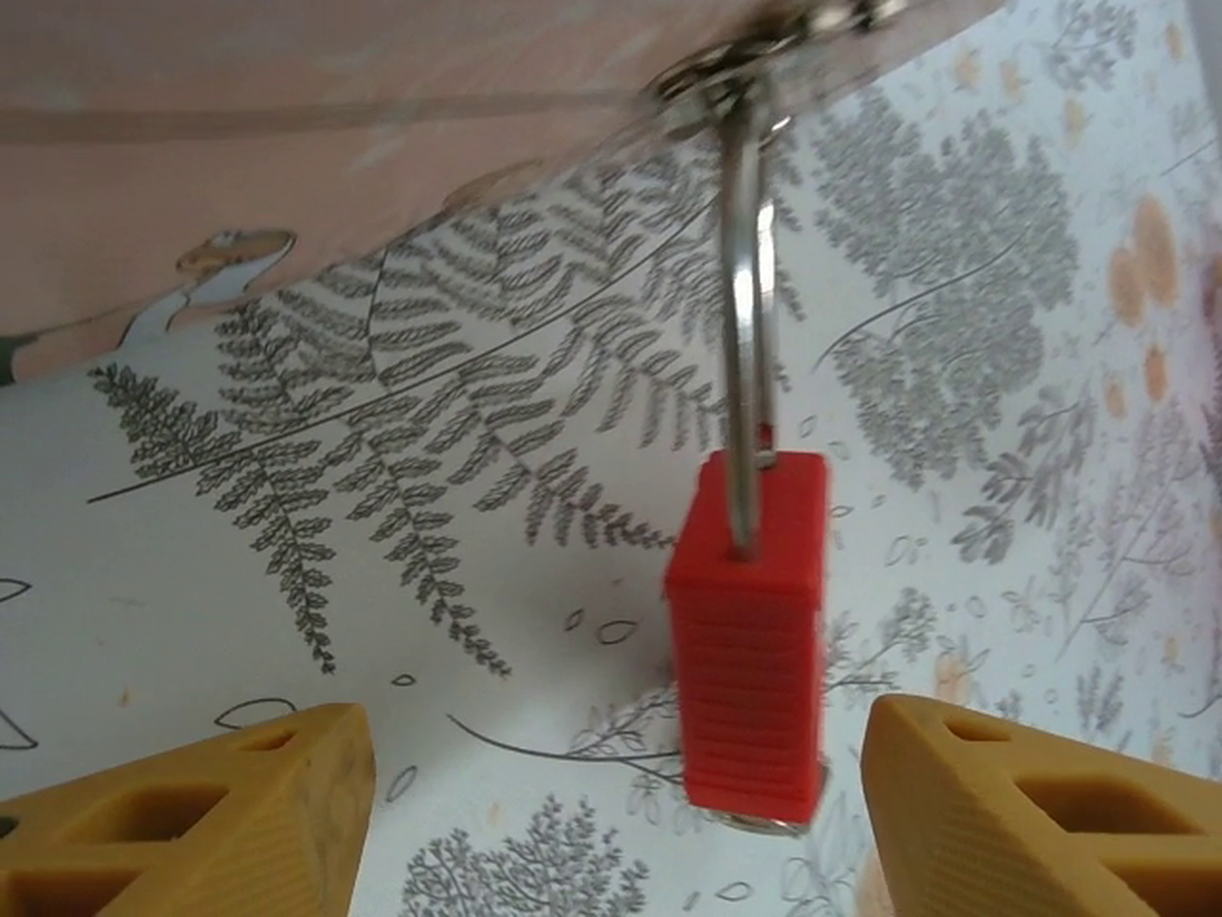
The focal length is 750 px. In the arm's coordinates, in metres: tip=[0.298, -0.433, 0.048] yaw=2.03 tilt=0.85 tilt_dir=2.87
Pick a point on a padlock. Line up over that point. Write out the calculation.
Padlock: pixel (745, 574)
Where the gripper would land: (493, 704)
Offset right in the image ≈ 0.016 m
Offset up in the image ≈ 0.020 m
Image right, in the arm's axes = (cos(yaw), sin(yaw)) = (cos(2.03), sin(2.03)) = (-0.443, 0.896)
Image up, in the arm's axes = (-sin(yaw), cos(yaw)) = (-0.896, -0.443)
Move = offset right * image right + offset up * image up = 0.016 * (-0.443, 0.896) + 0.020 * (-0.896, -0.443) = (-0.025, 0.005) m
Goal = tip + move = (0.298, -0.433) + (-0.025, 0.005) = (0.273, -0.428) m
Length of the move = sqrt((-0.025)^2 + 0.005^2) = 0.025 m
Already lined up (within 0.02 m)? 0.025 >= 0.02, so no
